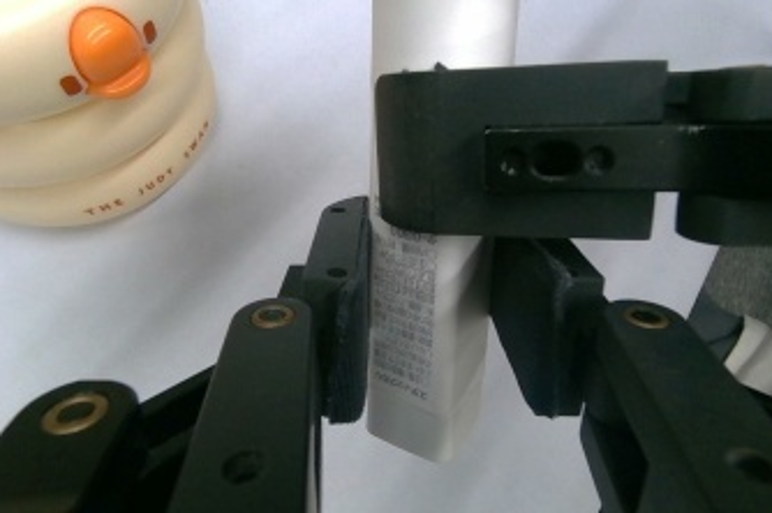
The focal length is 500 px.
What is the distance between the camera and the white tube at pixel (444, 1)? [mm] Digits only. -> 82
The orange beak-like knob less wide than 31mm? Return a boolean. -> True
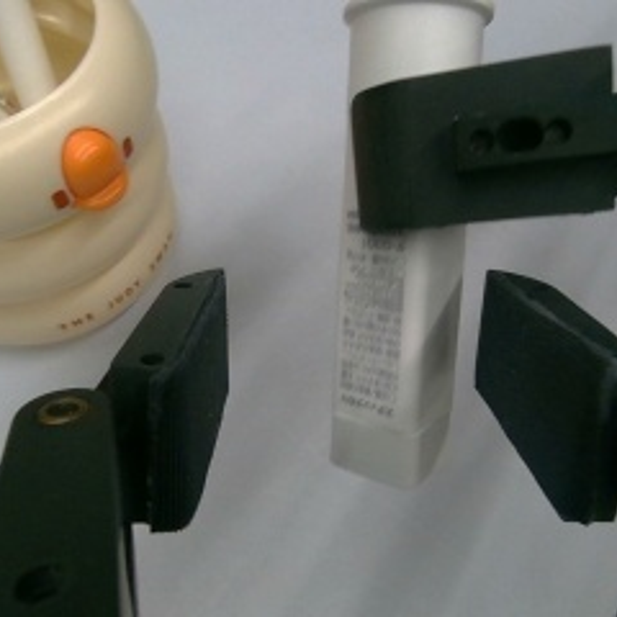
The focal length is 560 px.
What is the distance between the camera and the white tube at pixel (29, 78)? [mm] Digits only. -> 161
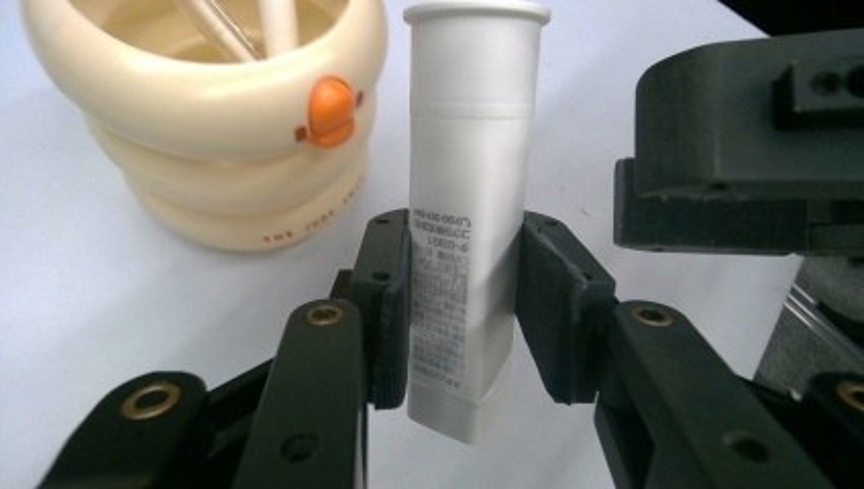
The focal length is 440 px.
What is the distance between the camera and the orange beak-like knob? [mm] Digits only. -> 125
